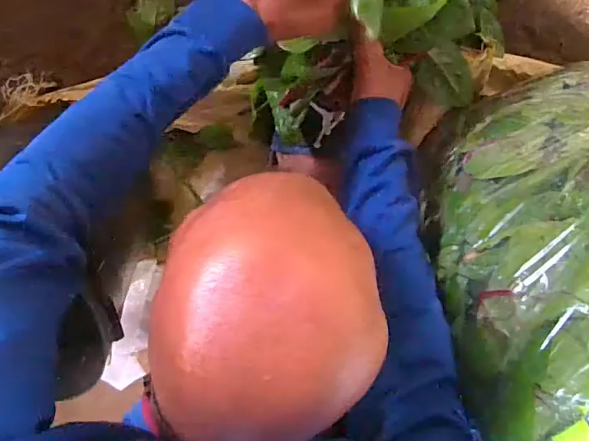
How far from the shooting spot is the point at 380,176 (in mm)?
430

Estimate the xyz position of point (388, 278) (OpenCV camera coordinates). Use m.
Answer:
(0.075, 0.046, 0.396)

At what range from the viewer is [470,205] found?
423 mm

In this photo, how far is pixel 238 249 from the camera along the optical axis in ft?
0.64

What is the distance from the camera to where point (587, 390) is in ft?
0.76

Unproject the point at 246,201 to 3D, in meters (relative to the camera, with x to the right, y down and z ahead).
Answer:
(-0.020, -0.008, 0.214)

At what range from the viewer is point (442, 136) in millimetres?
564

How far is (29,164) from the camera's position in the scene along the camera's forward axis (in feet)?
1.00

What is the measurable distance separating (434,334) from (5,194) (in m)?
0.32

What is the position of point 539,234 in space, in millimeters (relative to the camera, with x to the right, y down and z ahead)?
(180, 14, 340)

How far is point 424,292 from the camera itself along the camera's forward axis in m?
0.39

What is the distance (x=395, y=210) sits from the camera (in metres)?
0.42

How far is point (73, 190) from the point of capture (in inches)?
12.65
